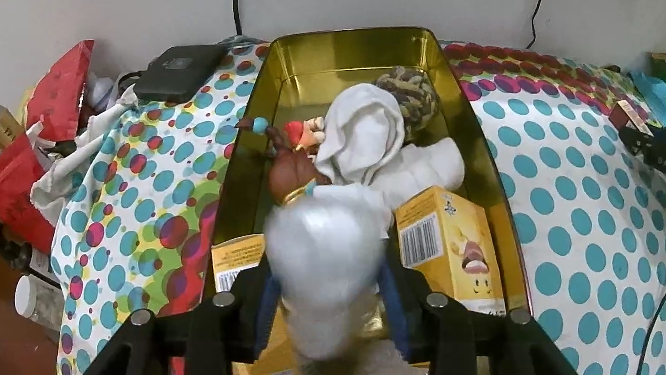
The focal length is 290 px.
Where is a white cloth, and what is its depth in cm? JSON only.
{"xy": [364, 135], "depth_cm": 15.5}
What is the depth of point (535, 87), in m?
0.247
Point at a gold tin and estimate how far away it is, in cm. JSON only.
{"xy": [352, 46], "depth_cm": 25.6}
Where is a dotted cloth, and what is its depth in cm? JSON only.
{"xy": [148, 183], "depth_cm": 23.3}
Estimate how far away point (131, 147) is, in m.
0.258
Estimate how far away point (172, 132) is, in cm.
26.8
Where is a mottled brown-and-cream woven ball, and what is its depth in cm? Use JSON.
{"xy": [415, 93], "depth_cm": 18.7}
